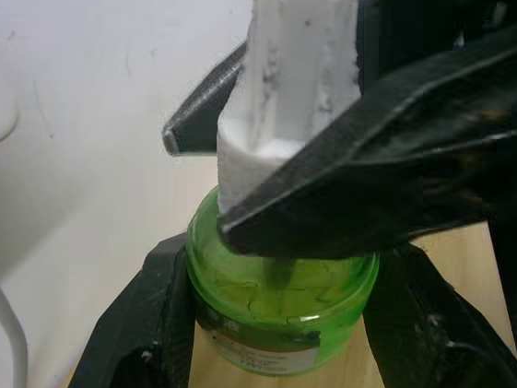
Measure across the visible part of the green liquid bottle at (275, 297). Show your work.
Actual span: about 3.6 cm
Edge pixels: (188, 261), (352, 329)
Span in pixels = sqrt((352 - 188)^2 + (329 - 261)^2) = 178 px
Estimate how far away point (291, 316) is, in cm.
6.6
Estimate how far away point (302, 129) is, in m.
0.05
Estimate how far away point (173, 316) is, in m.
0.06
